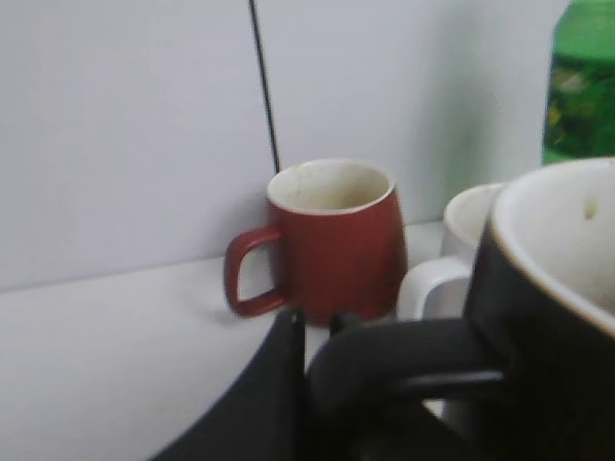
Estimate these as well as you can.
how far away is the black cup located at [562, 324] from the camera in this shot 6.5 cm
Please tell me the depth of the dark red mug located at [331, 240] as seen from the camera. 28.1 cm
What's the camera's distance to the point at [338, 186]? 33.9 cm
What is the distance between the black cup located at [562, 324] and the dark red mug located at [331, 240], measured point to point? 21.7 cm
camera to the point at [257, 194] distance pls 38.3 cm
I'm wondering how far the point at [514, 169] is from the point at [135, 434]. 33.7 cm
For this image, determine the depth of the point at [449, 371]. 7.0 cm
